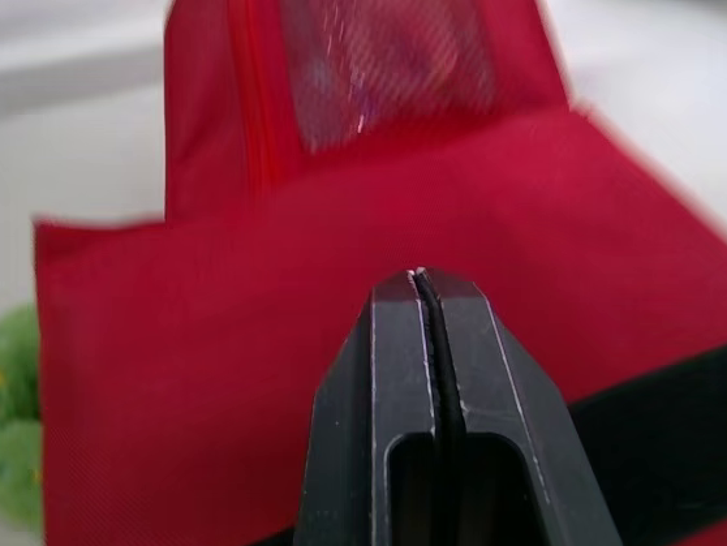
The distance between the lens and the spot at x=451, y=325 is 6.9 cm.
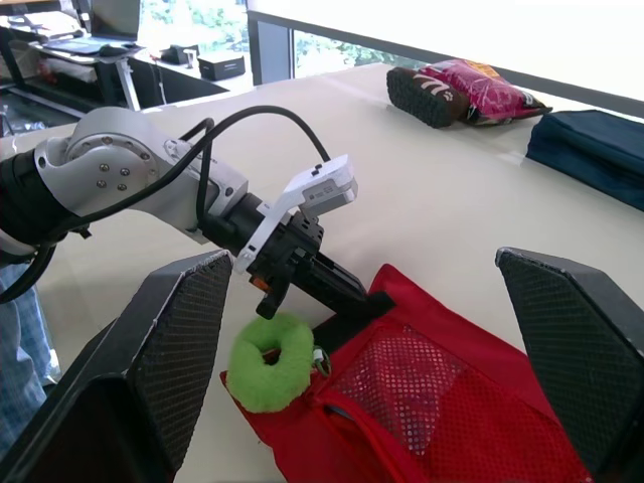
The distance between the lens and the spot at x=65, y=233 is 27.7 cm.
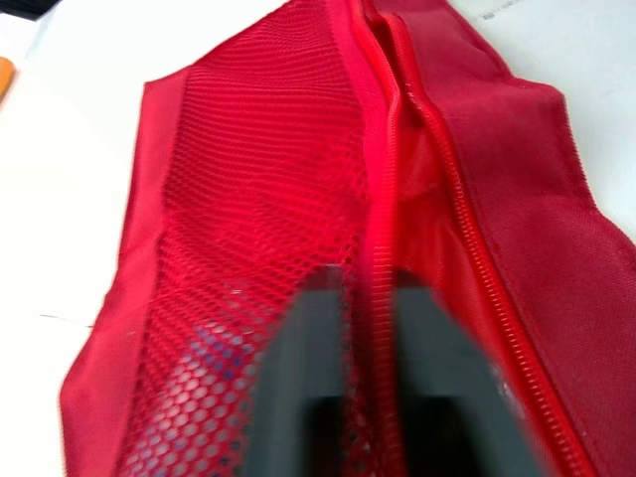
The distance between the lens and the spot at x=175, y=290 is 13.2 cm.
